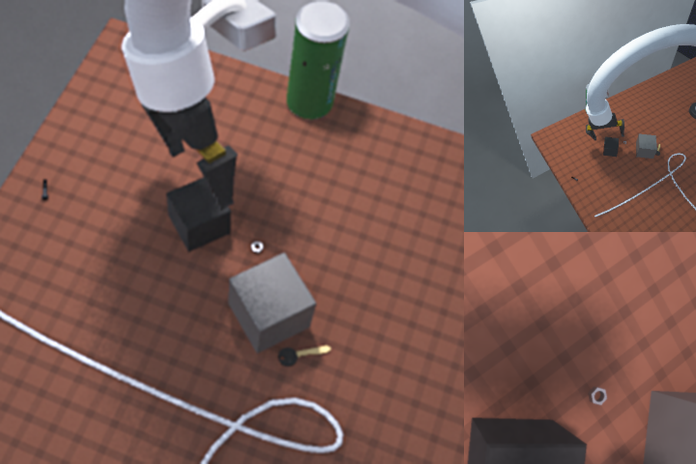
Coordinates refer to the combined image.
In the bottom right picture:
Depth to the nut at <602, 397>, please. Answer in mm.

That's 221 mm.

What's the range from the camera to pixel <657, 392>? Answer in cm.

Estimated at 23.5 cm.

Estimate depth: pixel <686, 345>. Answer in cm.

Pixel <686, 345> sits about 25.0 cm away.

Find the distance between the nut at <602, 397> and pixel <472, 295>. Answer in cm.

Looks like 9.9 cm.

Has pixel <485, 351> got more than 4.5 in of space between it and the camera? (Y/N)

Y

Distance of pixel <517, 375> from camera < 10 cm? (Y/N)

N

